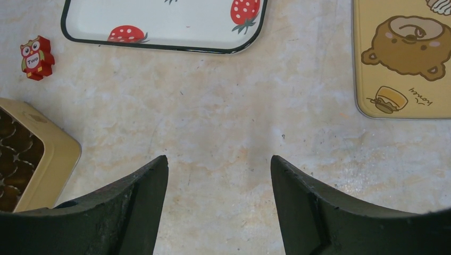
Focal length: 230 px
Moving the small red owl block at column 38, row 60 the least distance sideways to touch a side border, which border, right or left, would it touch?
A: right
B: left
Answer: B
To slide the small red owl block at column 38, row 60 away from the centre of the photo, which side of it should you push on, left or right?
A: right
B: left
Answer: A
